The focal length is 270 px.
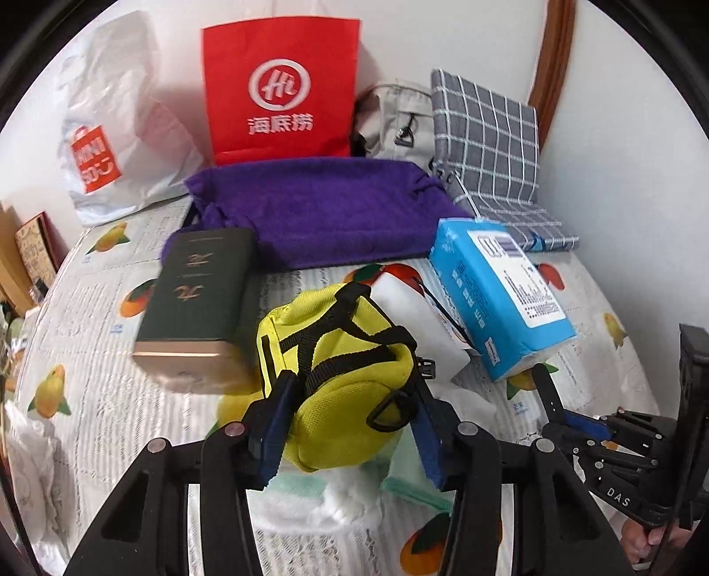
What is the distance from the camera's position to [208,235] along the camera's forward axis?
19.7 cm

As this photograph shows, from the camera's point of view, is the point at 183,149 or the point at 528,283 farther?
the point at 183,149

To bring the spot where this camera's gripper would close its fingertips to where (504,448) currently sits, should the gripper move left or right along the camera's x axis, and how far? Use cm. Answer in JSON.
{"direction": "right", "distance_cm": 4.9}

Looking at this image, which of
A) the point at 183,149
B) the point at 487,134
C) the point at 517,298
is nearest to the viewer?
the point at 517,298

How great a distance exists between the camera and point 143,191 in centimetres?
28.5

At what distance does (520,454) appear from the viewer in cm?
6.3

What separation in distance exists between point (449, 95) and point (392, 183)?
17.9 centimetres

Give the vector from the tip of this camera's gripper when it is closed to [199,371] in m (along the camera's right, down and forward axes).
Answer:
(-0.095, 0.005, 0.019)

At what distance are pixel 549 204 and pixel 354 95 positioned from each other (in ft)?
1.80

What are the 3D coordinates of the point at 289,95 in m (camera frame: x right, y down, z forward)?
(-0.087, -0.307, 0.298)

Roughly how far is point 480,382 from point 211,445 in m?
0.21

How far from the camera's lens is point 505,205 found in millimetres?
399

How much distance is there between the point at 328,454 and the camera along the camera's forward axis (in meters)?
0.10

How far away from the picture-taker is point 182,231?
0.785ft

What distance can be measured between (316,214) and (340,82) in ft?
0.71

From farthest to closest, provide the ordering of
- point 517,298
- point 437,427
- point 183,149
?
point 183,149, point 517,298, point 437,427

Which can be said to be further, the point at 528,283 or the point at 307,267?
the point at 307,267

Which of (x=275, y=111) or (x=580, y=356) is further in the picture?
(x=275, y=111)

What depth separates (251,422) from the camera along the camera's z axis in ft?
0.26

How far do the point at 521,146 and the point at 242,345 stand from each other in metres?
0.56

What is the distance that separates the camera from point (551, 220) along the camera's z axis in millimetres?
378

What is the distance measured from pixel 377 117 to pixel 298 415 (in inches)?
18.32

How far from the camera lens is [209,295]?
0.16 metres

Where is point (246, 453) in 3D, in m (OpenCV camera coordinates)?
(-0.031, 0.043, 0.068)

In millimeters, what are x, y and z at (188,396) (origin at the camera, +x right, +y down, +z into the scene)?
(-126, 69, 177)

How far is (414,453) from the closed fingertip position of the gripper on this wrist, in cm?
5.8

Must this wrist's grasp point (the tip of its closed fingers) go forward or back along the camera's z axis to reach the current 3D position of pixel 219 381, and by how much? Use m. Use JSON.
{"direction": "forward", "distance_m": 0.034}
